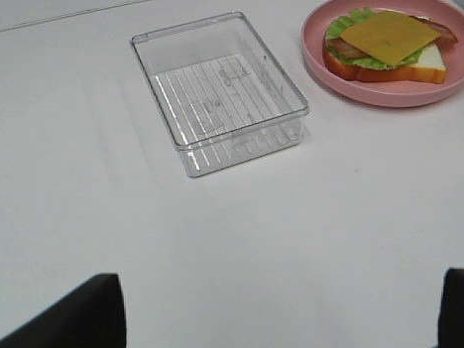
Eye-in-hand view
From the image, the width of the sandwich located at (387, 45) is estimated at 13.2 cm.
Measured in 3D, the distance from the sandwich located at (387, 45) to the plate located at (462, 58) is 9.1 cm.
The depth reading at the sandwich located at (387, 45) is 55.7 cm.
